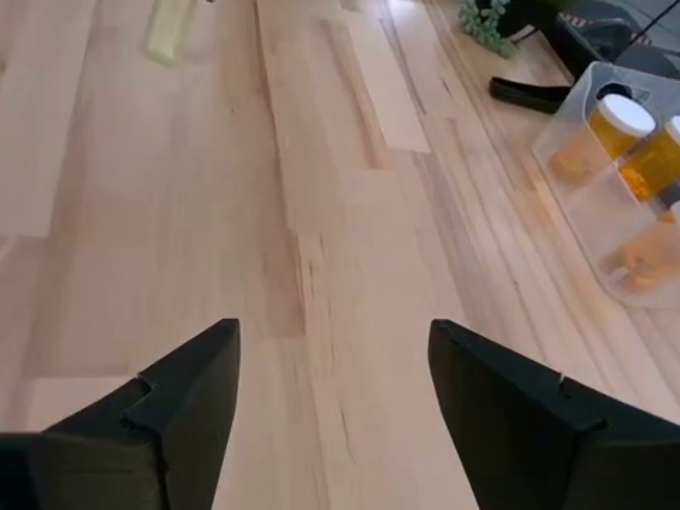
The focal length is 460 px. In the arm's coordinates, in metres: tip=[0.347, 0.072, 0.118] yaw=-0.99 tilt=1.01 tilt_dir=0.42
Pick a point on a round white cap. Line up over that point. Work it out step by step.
Round white cap: at (622, 112)
Spot straight below the gripper: (251, 461)
Error right in the image ~ 0.269 m
Error up in the image ~ 0.260 m
Image right, in the arm's axes = (cos(yaw), sin(yaw)) = (cos(-0.99), sin(-0.99)) = (0.549, -0.836)
Image up, in the arm's axes = (-sin(yaw), cos(yaw)) = (0.836, 0.549)
Move = error right * image right + error up * image up = 0.269 * (0.549, -0.836) + 0.260 * (0.836, 0.549) = (0.365, -0.082) m
Goal = tip + move = (0.347, 0.072) + (0.365, -0.082) = (0.712, -0.010) m
Length of the move = sqrt(0.365**2 + (-0.082)**2) = 0.374 m
Lined up before the move (within 0.02 m)? 0.374 >= 0.02, so no
